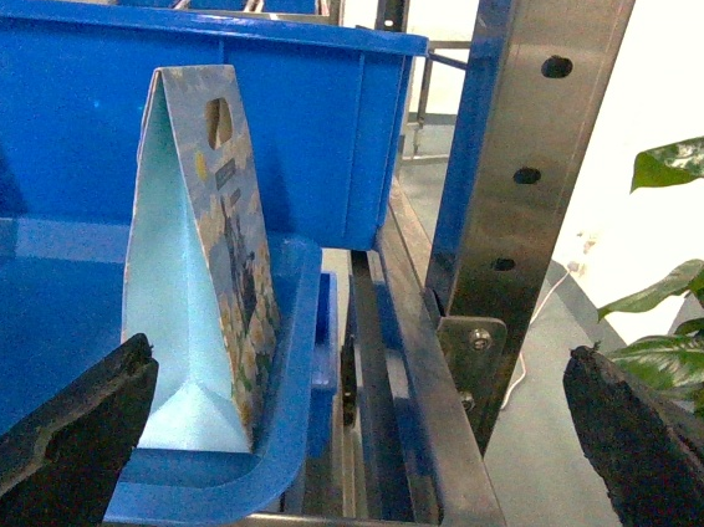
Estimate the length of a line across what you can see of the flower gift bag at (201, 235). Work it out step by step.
Physical span ≈ 16.4 cm
Edges: (201, 66), (201, 449)
Span in pixels = 449 - 66 = 383 px
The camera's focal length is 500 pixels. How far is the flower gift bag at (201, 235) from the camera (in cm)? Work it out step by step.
Depth = focal length * physical span / span in pixels = 500 * 16.4 / 383 = 21.4 cm
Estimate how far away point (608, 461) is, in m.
0.09
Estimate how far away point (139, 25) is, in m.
0.33
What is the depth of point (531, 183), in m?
0.24
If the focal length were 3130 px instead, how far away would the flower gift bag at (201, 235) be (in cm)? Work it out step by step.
Depth = focal length * physical span / span in pixels = 3130 * 16.4 / 383 = 134.0 cm
